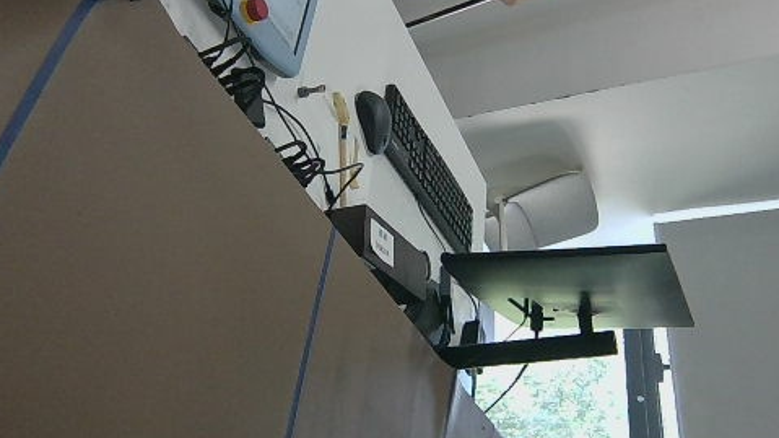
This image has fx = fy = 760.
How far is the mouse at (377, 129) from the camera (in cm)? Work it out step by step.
Real size: about 10.5 cm
Endpoints: (367, 91), (384, 151)
Size in the image = sqrt((384 - 367)^2 + (151 - 91)^2) = 62 px
Distance = focal length * real size / size in the image = 760 * 10.5 / 62 = 128.7 cm
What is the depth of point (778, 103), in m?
2.310
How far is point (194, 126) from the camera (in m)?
0.680
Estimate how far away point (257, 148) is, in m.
0.770
